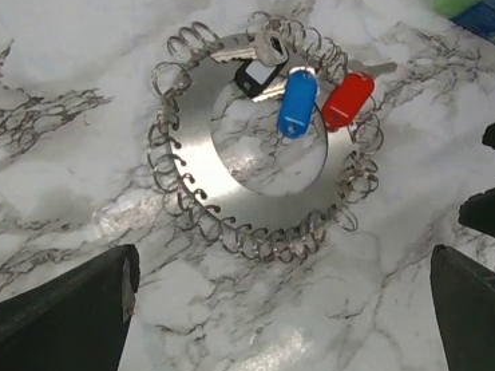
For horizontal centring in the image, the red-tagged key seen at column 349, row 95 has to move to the left.
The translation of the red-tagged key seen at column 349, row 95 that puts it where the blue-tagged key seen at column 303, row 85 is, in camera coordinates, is 0.03 m to the left, 0.01 m up and 0.01 m back.
